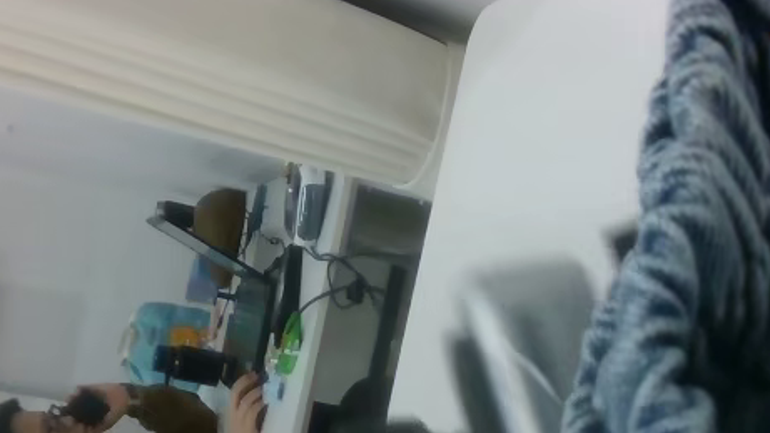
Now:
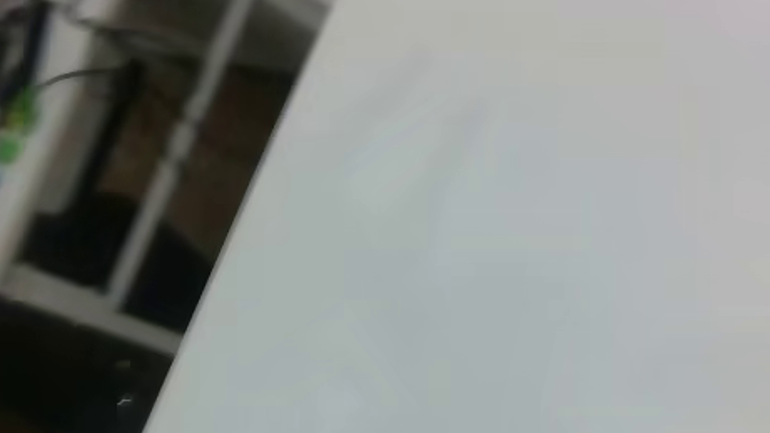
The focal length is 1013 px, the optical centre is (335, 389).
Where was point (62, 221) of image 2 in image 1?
[338, 408]
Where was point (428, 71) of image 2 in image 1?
[473, 247]
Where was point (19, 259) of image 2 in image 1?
out of view
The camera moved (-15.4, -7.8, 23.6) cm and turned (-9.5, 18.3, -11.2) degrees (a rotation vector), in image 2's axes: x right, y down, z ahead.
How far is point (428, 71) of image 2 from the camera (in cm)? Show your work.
Match in image 1: (473, 247)
Lens distortion: small
Without the rotation = (473, 247) rotated by (9.5, -18.3, 11.2) degrees = (190, 68)
Disparity in x = 190 − 428 = -238 px
Pixels from centre = 190 − 335 = -145 px
Depth = (focal length × move right − pixels from centre × move ahead) / disparity = (1013 × (-15.4) − (-145) × 23.6) / (-238) = (-15600.2 − (-3422)) / (-238) = -12178.2 / (-238) = 51.2 cm
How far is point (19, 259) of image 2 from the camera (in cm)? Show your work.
Match in image 1: out of view, so can't triangulate
Estimated depth ≈ 152.7 cm
